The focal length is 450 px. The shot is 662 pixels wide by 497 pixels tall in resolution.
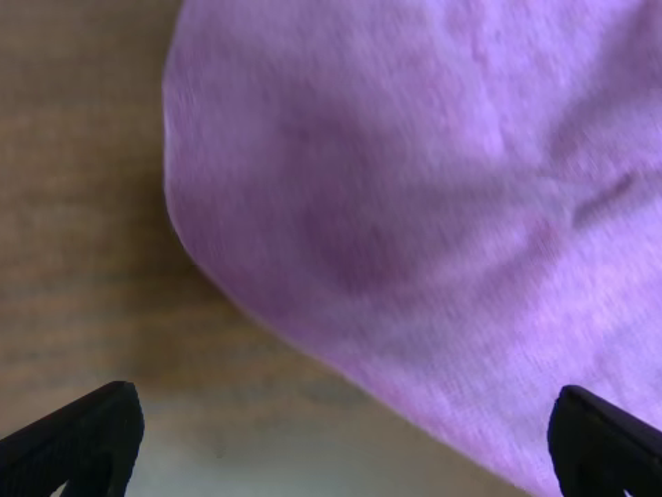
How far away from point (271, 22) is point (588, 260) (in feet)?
0.533

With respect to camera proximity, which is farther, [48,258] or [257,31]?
[257,31]

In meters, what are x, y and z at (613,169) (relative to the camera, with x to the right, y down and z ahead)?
(0.114, -0.032, 0.177)

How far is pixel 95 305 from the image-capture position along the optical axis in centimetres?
15.8

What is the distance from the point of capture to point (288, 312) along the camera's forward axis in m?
0.162

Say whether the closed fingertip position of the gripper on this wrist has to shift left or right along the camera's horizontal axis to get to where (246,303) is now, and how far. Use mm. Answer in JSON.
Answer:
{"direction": "left", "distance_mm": 31}

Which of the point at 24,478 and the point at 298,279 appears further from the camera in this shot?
the point at 298,279

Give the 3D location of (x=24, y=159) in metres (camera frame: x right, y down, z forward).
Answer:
(-0.110, -0.032, 0.161)

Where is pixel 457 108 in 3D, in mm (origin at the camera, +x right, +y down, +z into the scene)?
(55, -61, 192)

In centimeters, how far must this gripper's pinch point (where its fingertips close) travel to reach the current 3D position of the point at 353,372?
6.4

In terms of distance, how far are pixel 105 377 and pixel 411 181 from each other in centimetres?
13.4

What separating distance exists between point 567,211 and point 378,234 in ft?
0.251

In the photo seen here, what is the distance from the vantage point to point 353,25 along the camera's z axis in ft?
0.609

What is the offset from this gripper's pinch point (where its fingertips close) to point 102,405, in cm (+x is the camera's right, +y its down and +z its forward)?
(-4.3, -0.5, -1.2)

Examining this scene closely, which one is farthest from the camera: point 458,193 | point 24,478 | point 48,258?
point 458,193

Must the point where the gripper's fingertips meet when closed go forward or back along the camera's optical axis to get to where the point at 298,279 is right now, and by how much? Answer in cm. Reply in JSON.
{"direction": "forward", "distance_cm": 7.0}

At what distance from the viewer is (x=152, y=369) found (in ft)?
0.520

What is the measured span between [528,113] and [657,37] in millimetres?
78

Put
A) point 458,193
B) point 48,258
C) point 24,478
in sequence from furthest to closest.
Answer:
point 458,193
point 48,258
point 24,478

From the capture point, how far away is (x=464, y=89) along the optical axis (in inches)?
7.65

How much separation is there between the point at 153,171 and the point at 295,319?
0.077 m

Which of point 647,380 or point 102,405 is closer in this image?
point 102,405

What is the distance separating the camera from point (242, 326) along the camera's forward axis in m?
0.167

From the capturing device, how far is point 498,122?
0.636 feet

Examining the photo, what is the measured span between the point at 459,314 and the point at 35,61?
185 mm

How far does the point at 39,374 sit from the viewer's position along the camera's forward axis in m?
0.151

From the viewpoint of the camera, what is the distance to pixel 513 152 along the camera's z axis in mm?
189
